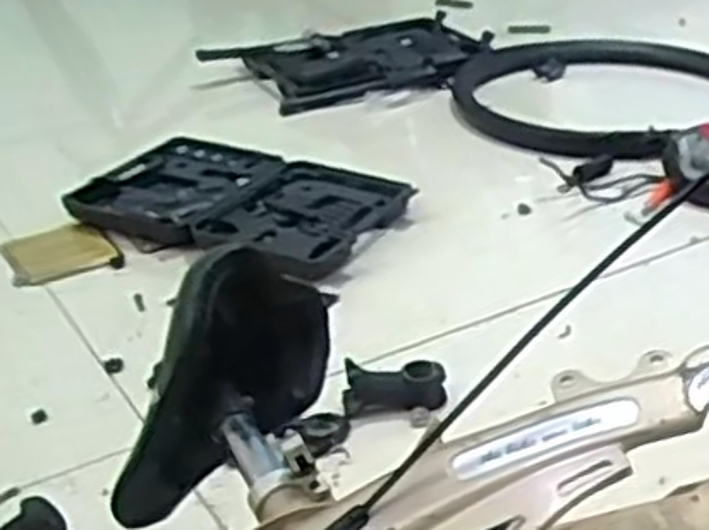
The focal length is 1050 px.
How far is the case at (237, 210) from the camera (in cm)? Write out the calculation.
Edges: (62, 202), (412, 188)
Physical span ~ 44.4 cm
Span in pixels = sqrt((412 - 62)**2 + (202 - 188)**2) = 350 px
Distance = focal length * physical span / span in pixels = 1050 * 44.4 / 350 = 133.2 cm
